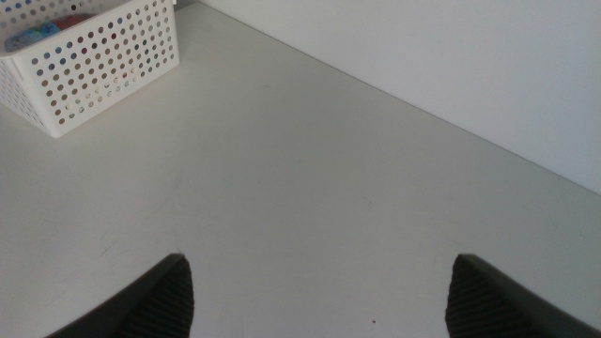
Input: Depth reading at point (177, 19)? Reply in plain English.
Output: About 0.831 m from the camera.
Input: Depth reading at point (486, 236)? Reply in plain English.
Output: About 0.515 m from the camera.
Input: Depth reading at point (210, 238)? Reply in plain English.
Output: About 0.498 m from the camera.
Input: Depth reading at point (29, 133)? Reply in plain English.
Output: About 0.602 m from the camera.
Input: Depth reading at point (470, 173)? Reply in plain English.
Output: About 0.583 m from the camera.
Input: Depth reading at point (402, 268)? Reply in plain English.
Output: About 0.482 m from the camera.
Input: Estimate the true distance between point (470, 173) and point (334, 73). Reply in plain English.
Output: Approximately 0.282 m.
